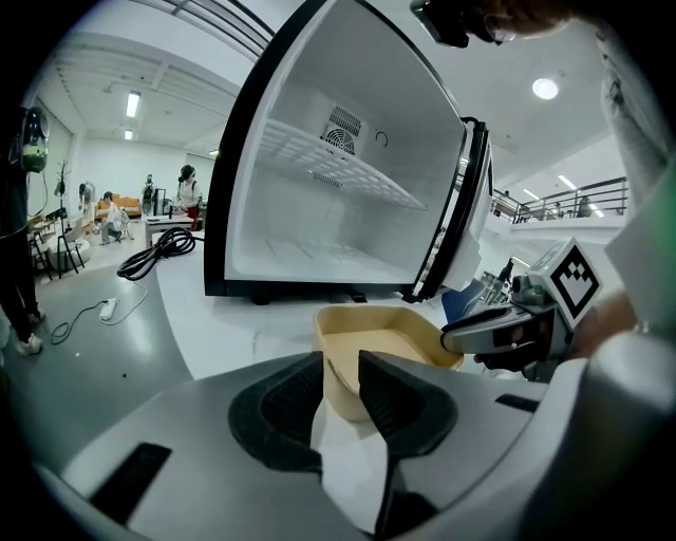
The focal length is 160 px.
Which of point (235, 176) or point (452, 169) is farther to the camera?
point (452, 169)

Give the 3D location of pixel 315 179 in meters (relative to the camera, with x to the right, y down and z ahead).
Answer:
(-0.055, -0.220, 0.345)

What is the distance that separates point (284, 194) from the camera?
0.32m

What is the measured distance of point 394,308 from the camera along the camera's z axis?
0.621 ft

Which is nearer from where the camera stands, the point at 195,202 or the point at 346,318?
the point at 346,318

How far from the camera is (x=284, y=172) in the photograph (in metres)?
0.30

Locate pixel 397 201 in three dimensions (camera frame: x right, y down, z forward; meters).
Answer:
(0.145, -0.174, 0.360)

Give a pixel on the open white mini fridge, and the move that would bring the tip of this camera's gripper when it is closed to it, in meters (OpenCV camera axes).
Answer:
[339, 190], offset (-0.006, -0.266, 0.280)

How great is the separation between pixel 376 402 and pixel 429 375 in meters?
0.04

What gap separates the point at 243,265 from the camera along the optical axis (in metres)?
0.17

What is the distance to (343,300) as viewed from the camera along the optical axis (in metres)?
0.27

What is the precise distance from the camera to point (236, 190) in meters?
0.12

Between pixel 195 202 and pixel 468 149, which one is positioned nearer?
pixel 468 149

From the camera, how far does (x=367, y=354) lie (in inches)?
3.84

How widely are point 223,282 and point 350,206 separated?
37.1 cm

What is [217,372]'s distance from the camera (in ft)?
0.35

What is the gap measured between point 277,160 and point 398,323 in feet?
1.21

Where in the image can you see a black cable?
(158, 254)

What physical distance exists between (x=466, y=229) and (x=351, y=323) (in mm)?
350
